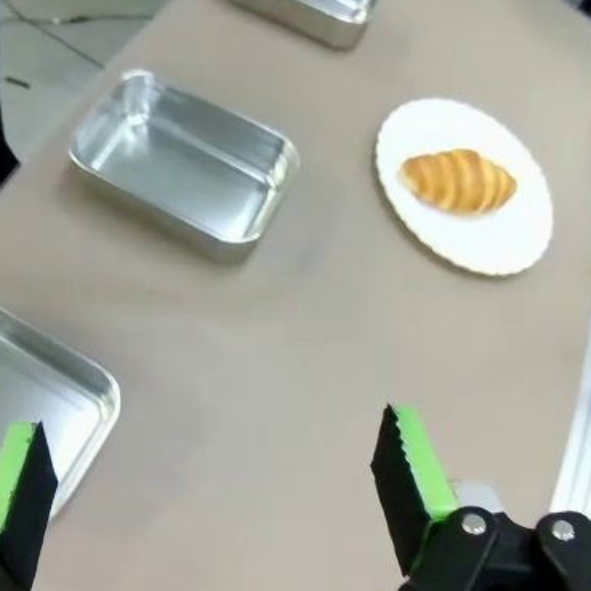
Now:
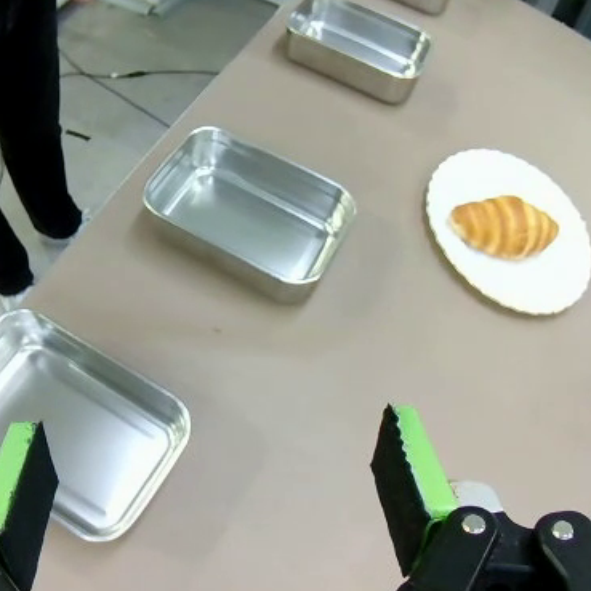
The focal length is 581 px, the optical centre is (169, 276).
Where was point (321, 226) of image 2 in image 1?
[262, 179]
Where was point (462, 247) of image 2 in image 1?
[413, 202]
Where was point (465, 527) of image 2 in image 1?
on the gripper
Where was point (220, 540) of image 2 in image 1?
[157, 518]
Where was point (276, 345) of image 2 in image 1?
[214, 307]
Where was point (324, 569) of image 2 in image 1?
[268, 546]
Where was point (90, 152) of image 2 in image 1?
[30, 101]
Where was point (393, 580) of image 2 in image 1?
[342, 557]
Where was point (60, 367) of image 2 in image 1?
out of view
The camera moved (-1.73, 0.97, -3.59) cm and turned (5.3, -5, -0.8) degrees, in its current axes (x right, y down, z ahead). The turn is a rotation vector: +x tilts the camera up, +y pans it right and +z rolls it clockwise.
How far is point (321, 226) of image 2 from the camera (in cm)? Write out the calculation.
In image 1: (262, 179)
Lens distortion: small
Without the rotation = (262, 179) rotated by (-5.3, 5, 0.8) degrees = (315, 234)
Parallax in y = 234 − 226 = 8 px, too small to triangulate
Depth ≈ 58.2 cm
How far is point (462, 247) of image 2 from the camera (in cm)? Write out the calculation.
In image 1: (413, 202)
Lens distortion: too large to triangulate
Depth ≈ 56.5 cm
